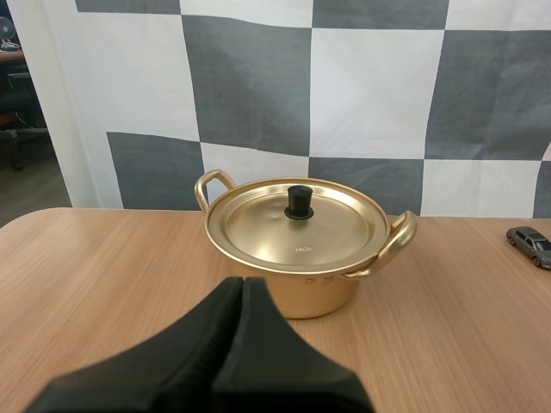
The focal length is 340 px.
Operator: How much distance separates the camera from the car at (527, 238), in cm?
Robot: ~38.3 centimeters
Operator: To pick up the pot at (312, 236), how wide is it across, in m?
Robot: ~0.153 meters
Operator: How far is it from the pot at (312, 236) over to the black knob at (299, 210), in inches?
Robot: ~1.3 inches
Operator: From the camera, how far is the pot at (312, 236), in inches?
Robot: ~11.7 inches
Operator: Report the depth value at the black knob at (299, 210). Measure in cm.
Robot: ~31.9 centimeters
